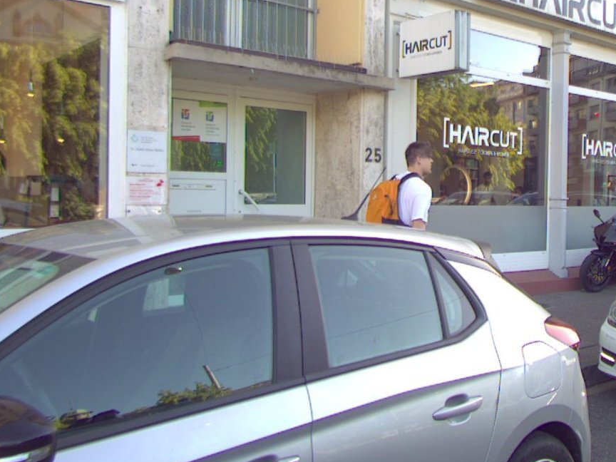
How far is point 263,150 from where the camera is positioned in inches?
373

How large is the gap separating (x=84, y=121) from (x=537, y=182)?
6.08 m

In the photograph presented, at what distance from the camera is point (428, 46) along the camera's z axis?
7.46 metres

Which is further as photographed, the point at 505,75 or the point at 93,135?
the point at 505,75

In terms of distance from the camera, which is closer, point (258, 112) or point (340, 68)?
point (340, 68)

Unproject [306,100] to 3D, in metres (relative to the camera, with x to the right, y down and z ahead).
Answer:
(0.00, -1.47, 8.29)

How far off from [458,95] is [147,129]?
10.6m

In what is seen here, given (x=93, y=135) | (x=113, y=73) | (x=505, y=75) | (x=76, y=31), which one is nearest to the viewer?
(x=113, y=73)

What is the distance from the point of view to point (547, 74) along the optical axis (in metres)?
9.86

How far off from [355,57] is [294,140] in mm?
1484

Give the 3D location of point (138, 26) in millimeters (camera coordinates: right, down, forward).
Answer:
(-1438, -1695, 6251)

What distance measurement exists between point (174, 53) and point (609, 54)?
7.30 m

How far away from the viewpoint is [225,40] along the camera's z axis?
24.9 ft

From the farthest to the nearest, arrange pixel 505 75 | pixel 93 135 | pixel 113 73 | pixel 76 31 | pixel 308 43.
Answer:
pixel 505 75, pixel 308 43, pixel 76 31, pixel 93 135, pixel 113 73

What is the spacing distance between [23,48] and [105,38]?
3.65 meters

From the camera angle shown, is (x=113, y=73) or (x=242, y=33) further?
(x=242, y=33)

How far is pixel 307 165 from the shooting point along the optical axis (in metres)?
8.23

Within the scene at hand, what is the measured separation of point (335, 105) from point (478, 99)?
8656 mm

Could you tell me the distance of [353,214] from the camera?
2878 mm

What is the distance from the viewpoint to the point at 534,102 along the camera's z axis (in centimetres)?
981

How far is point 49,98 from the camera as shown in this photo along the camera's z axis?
8482mm

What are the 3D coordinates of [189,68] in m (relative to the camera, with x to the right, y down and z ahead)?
(-1.15, -1.55, 7.12)

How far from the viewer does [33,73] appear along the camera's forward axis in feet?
29.7
